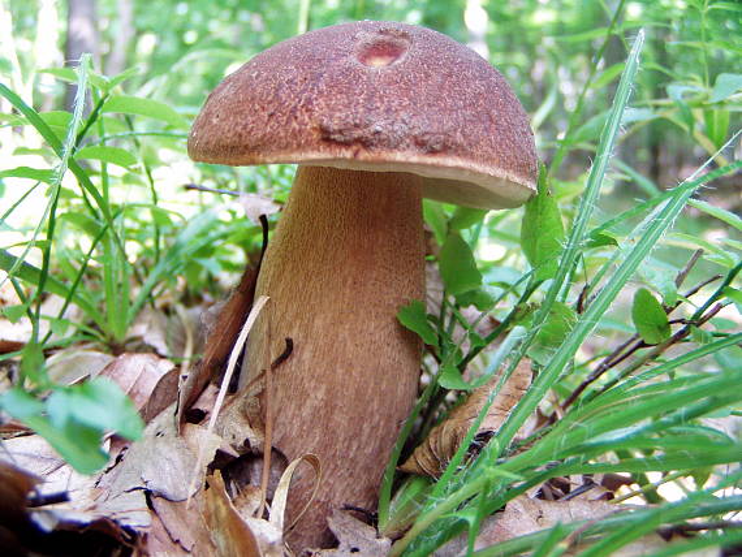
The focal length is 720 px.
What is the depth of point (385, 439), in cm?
21.7
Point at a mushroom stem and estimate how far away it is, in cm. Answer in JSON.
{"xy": [341, 333], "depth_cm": 21.4}
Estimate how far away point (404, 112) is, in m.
0.180
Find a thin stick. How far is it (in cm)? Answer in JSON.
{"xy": [225, 384], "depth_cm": 18.2}
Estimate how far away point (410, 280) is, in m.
0.225
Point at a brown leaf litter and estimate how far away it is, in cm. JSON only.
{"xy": [464, 421], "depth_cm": 20.6}
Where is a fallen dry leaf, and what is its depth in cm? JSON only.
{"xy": [219, 341], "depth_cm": 22.4}
